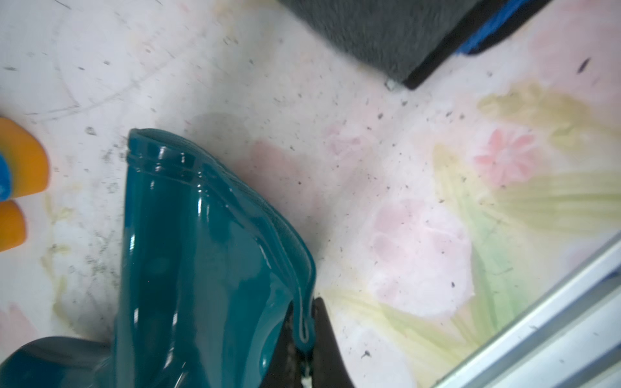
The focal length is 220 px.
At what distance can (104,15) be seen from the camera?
0.175 m

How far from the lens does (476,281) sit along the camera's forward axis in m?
0.136

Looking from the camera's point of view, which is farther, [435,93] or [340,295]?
[340,295]

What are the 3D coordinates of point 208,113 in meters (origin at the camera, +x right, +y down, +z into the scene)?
(-0.073, -0.053, 0.165)

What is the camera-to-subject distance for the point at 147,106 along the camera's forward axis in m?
0.179

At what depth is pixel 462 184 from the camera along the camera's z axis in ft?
0.424

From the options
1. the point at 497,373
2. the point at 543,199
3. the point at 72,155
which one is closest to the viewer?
the point at 543,199

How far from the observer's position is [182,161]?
0.140m

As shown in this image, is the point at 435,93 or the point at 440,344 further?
the point at 440,344

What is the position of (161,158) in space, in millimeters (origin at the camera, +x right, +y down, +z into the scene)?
(-91, -18, 137)

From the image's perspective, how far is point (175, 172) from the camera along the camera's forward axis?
0.470 ft

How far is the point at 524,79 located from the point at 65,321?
0.482 metres

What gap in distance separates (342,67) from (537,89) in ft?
0.337

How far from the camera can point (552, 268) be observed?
0.124 meters

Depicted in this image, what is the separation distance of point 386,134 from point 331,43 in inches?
2.46

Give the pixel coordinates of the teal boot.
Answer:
(202,252)

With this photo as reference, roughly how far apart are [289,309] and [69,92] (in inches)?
10.64

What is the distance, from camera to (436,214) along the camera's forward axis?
13.6cm
